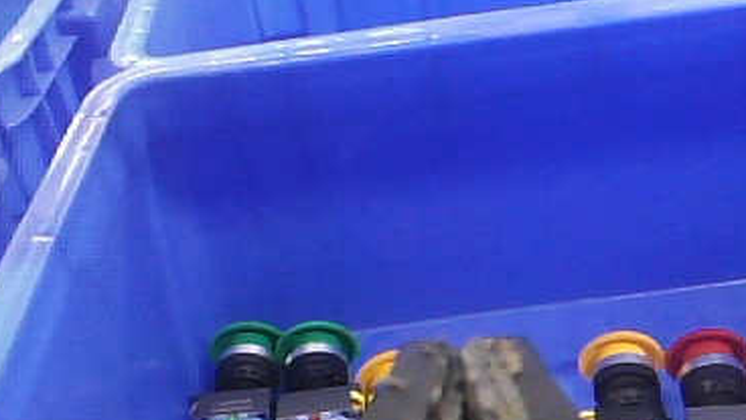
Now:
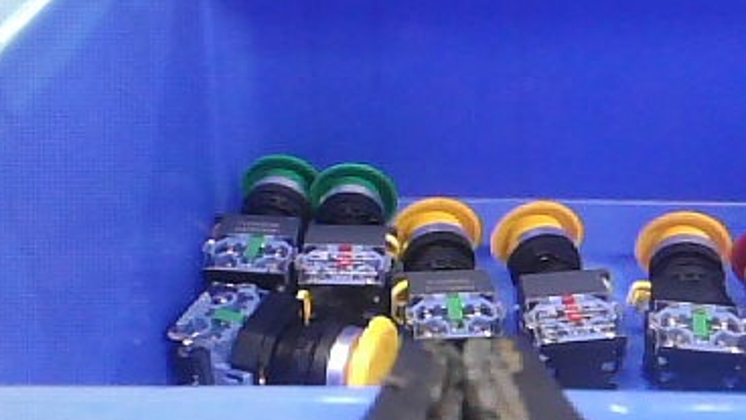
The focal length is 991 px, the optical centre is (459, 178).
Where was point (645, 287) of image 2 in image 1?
[590, 415]
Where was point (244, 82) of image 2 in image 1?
[199, 260]
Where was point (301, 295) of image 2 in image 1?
out of view
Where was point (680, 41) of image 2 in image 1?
[594, 166]
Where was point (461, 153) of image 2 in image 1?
[410, 285]
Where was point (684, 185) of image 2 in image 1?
[617, 282]
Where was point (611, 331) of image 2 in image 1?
out of view
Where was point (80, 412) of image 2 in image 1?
out of view
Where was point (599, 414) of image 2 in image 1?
out of view
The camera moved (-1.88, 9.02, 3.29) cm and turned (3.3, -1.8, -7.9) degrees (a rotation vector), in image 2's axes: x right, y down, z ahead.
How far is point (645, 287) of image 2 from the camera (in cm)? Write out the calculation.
Same point in image 1: (590, 415)
Lens distortion: small
Without the rotation = (590, 415) rotated by (-3.3, 1.8, 7.9) degrees = (586, 496)
Shift in y = 496 - 287 = 209 px
Pixels from centre = 496 - 178 = 318 px
Depth = (focal length * move down - pixels from centre * move ahead) / shift = (991 * 9.02 - 318 * 3.29) / 209 = (8938.82 - 1046.22) / 209 = 7892.6 / 209 = 37.8 cm
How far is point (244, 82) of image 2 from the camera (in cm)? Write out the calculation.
Same point in image 1: (199, 260)
Lens distortion: small
Without the rotation = (199, 260) rotated by (-3.3, 1.8, 7.9) degrees = (218, 282)
Shift in y = 282 - 82 = 200 px
Pixels from centre = 282 - 178 = 104 px
Depth = (focal length * move down - pixels from centre * move ahead) / shift = (991 * 9.02 - 104 * 3.29) / 200 = (8938.82 - 342.16) / 200 = 8596.66 / 200 = 43.0 cm
